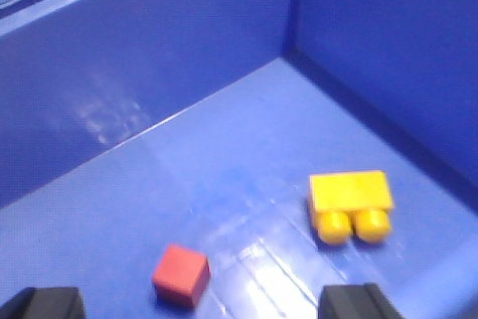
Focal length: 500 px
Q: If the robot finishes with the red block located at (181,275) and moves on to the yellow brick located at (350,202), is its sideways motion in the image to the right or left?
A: right
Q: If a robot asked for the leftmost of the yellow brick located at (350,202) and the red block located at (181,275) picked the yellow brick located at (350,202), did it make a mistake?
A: yes
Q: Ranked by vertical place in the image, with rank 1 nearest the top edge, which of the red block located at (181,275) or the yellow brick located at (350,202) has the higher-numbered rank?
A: the red block
